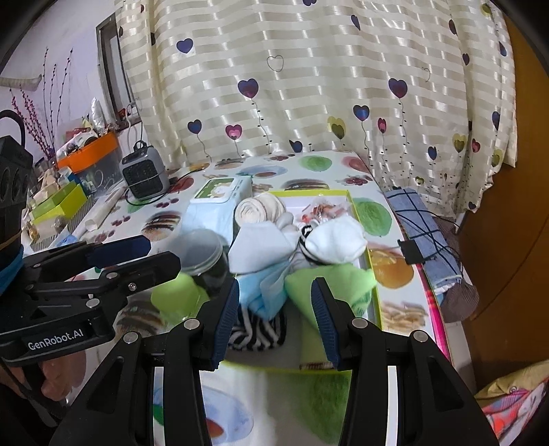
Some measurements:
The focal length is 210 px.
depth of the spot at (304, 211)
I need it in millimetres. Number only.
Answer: 359
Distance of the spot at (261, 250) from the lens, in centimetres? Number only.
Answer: 22.1
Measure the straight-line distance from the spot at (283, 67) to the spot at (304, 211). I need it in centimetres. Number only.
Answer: 41.5
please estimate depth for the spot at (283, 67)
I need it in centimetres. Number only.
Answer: 44.2
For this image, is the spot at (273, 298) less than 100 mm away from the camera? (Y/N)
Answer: N
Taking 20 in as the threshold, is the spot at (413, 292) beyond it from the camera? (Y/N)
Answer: N
